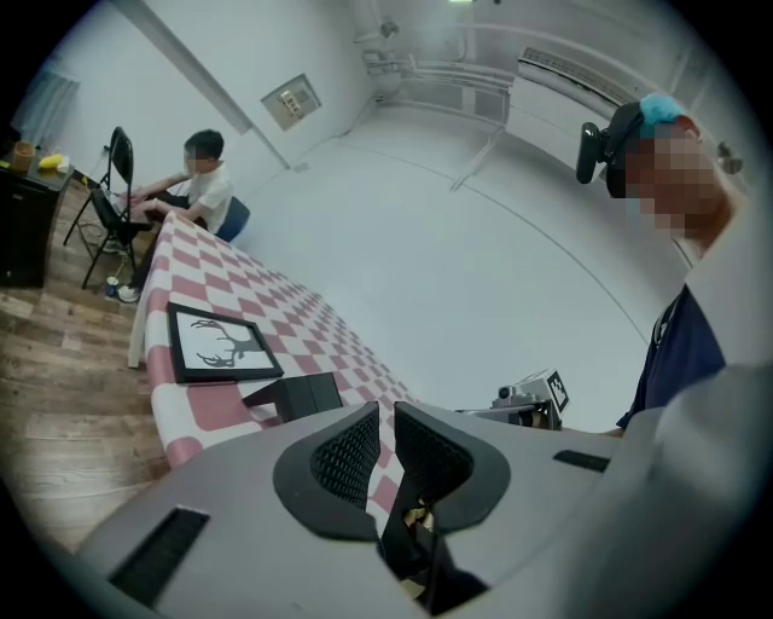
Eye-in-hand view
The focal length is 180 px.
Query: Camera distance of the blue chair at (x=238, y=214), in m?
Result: roughly 1.233 m
